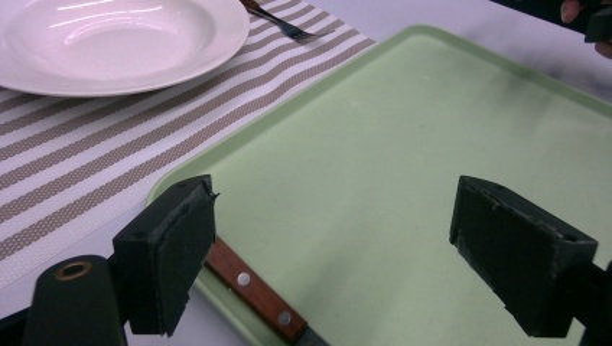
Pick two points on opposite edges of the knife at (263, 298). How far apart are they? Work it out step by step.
Real size ≈ 1.3 cm
Edge pixels: (253, 310), (272, 290)
Size in the image = √((272 − 253)² + (310 − 290)²) = 28 px
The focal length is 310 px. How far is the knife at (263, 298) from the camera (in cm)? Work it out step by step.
Distance = focal length × real size / size in the image = 310 × 1.3 / 28 = 14.4 cm
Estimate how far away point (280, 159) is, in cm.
22.4
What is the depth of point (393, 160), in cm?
23.9
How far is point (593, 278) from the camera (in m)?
0.064
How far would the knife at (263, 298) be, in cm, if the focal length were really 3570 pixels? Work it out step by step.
Distance = focal length × real size / size in the image = 3570 × 1.3 / 28 = 165.8 cm
